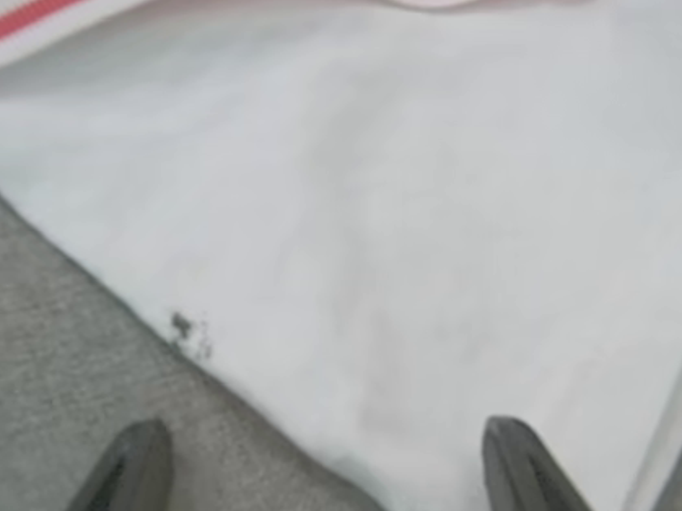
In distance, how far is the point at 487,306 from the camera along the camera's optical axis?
123mm

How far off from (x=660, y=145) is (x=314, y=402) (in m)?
0.087

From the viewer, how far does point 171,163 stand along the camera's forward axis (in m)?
0.126

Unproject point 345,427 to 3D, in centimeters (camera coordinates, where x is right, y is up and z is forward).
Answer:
(0.1, -2.3, 10.3)

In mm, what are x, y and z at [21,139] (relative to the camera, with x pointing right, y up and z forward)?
(-48, 17, 122)

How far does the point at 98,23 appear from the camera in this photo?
0.135 m

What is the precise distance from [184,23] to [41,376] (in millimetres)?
69

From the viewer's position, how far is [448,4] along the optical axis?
0.165 m

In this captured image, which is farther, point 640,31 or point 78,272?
point 640,31

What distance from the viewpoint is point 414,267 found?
0.125 meters

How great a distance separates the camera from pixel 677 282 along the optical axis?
0.131 meters

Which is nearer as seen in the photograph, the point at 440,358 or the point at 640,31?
the point at 440,358

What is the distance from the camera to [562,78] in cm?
15.9

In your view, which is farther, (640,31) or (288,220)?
(640,31)

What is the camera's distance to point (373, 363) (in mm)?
111

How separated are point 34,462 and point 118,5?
0.249ft

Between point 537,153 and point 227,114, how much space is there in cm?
5.5

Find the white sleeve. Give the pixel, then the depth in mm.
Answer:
[402,230], 129 mm
